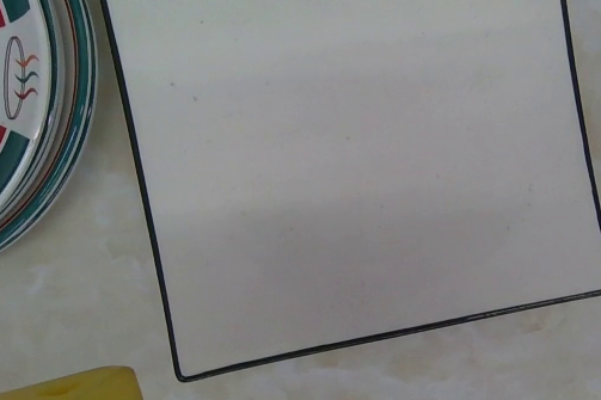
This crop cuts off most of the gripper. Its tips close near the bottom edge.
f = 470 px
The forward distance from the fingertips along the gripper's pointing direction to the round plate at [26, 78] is one hundred thirty-one millimetres.
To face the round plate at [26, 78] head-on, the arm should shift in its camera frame up.
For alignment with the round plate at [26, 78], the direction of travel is left.
